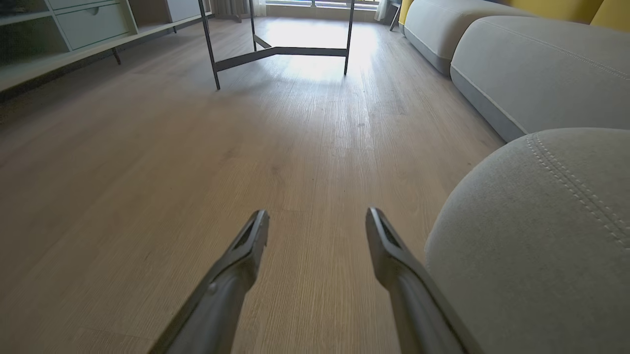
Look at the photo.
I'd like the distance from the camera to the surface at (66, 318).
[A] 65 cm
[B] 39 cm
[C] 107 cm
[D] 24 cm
[B]

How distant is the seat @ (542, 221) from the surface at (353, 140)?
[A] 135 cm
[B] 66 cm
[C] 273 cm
[B]

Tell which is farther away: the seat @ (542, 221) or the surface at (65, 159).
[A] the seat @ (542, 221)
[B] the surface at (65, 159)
[B]

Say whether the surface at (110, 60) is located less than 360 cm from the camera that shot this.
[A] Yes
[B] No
[A]

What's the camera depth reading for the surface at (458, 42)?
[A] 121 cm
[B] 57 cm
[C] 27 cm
[A]

